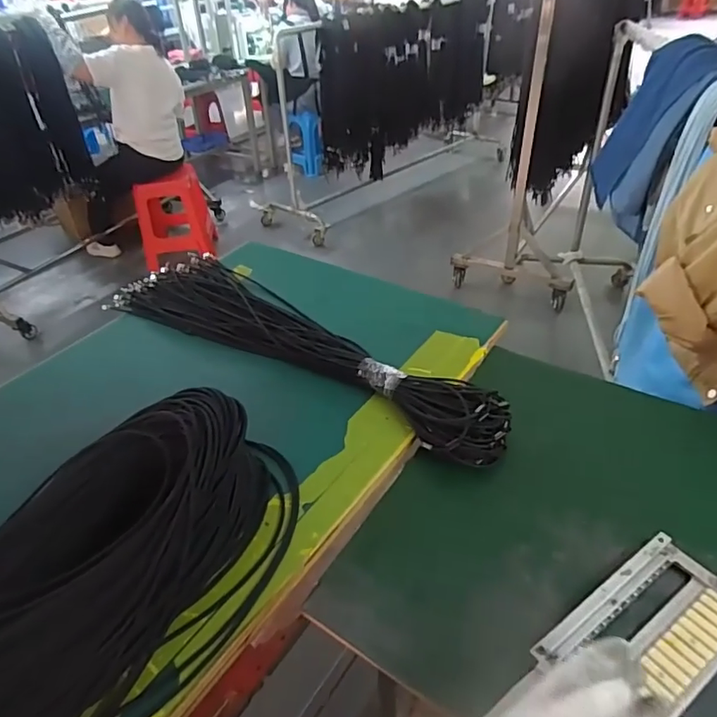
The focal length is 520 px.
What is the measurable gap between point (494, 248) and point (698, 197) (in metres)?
1.567

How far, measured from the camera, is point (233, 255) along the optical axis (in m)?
1.091

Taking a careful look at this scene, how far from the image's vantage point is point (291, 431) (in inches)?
36.68

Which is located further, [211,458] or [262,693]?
[262,693]

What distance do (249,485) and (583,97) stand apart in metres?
2.141

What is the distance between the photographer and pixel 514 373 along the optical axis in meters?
0.719

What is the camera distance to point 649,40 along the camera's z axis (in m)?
1.544

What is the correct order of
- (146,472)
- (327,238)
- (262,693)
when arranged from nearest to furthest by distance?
(146,472) < (262,693) < (327,238)

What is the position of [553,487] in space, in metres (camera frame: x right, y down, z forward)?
(0.235, 0.156, 0.648)

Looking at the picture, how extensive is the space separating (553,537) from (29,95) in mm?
2780

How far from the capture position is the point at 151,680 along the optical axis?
45.9 cm

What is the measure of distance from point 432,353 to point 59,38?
8.126ft

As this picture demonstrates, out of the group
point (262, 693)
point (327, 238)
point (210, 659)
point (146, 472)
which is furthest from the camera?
point (327, 238)

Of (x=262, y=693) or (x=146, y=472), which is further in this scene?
(x=262, y=693)

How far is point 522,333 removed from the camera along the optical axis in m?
2.085

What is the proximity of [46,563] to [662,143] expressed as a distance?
4.697 feet

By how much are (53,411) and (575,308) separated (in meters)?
1.830

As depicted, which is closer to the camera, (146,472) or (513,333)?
(146,472)

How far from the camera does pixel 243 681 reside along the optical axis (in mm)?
783

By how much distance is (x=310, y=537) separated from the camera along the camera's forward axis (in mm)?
568

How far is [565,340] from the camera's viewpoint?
193.0cm

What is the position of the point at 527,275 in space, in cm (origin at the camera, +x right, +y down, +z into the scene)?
(74.3, -36.5, 235.2)

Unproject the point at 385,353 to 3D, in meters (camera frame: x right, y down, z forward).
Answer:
(0.050, -0.010, 1.011)
